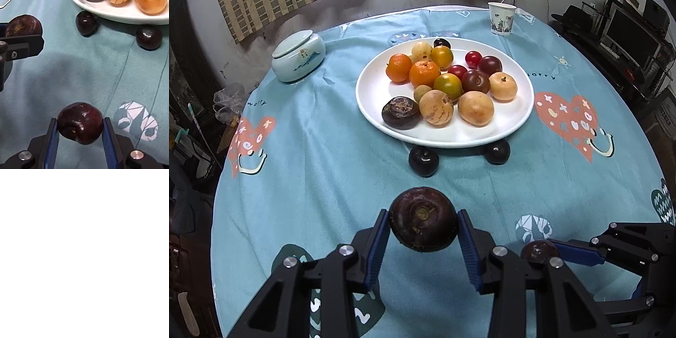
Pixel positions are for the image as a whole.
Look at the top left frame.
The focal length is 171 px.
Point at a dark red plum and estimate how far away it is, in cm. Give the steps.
Position in the image: (80, 123)
Endpoints: (73, 140), (88, 103)
Apparent size = √((88 − 73)² + (140 − 103)²) = 40 px
Physical size ≈ 2.8 cm
Distance from the camera = focal length × physical size ÷ apparent size = 171 × 2.8 ÷ 40 = 12.0 cm
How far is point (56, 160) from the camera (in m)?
0.16
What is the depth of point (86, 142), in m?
0.12
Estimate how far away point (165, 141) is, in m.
0.14
